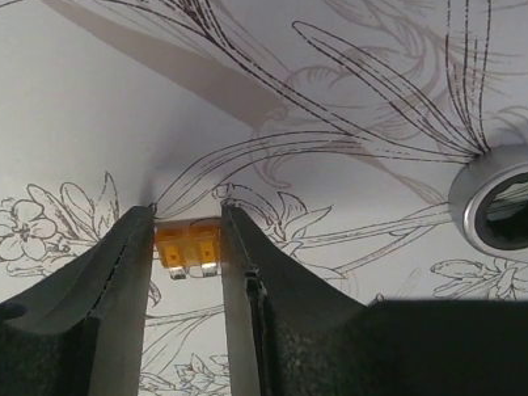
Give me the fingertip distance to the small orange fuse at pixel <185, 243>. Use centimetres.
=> 0.8 cm.
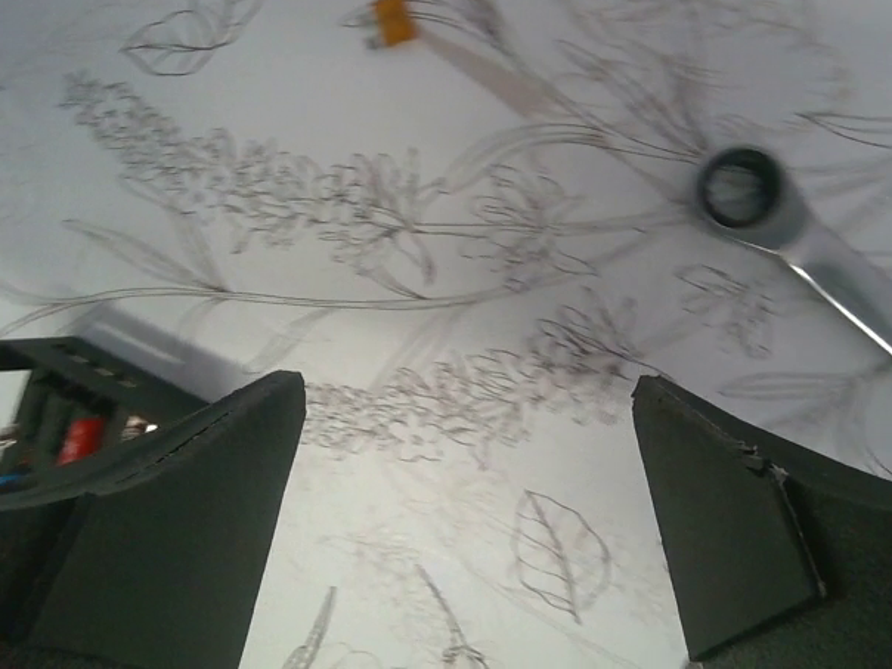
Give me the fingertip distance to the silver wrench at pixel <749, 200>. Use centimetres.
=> 12.1 cm.
